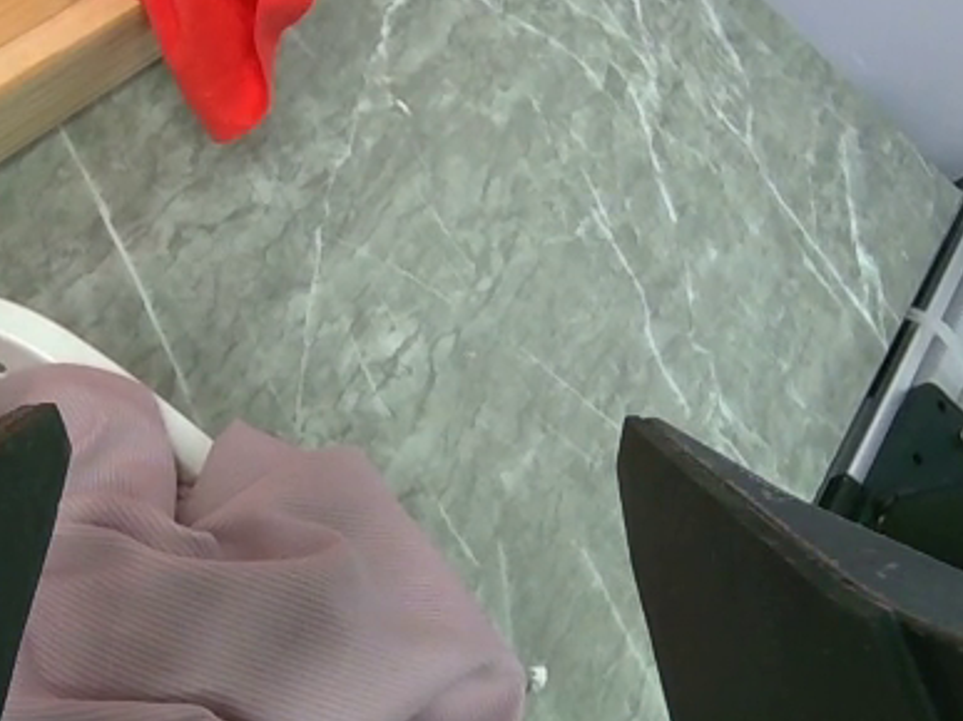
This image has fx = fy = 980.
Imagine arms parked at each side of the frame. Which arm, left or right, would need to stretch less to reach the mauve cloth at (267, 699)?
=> Left
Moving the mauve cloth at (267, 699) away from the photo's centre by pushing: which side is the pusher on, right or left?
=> Right
